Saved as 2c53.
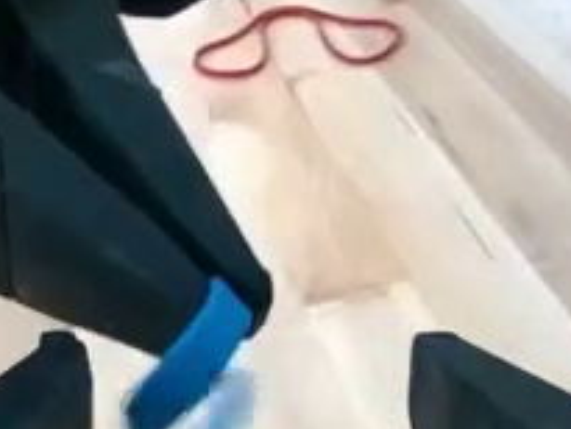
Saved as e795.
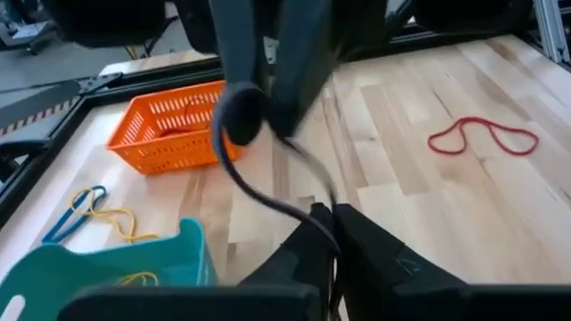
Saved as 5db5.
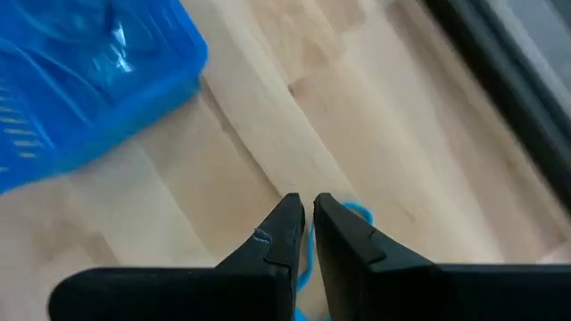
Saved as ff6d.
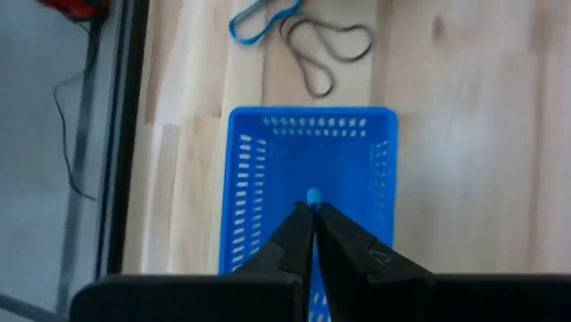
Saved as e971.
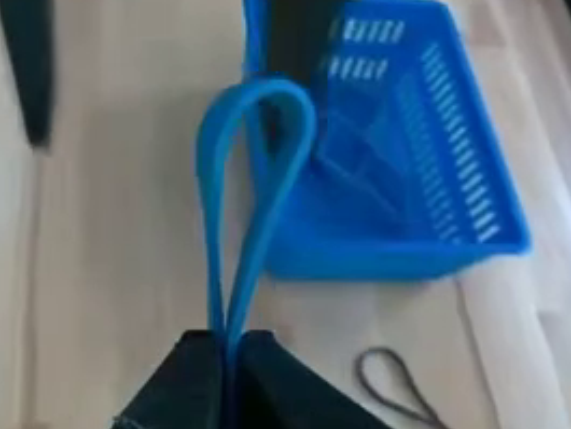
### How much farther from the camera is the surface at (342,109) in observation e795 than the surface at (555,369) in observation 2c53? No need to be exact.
12 cm

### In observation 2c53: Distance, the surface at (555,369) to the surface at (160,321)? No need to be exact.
Around 24 cm

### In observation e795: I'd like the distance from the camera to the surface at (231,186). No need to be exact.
Around 37 cm

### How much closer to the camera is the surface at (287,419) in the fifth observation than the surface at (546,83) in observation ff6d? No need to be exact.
13 cm

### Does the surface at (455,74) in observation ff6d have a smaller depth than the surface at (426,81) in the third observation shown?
Nope

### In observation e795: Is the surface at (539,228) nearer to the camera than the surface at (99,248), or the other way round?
The surface at (539,228)

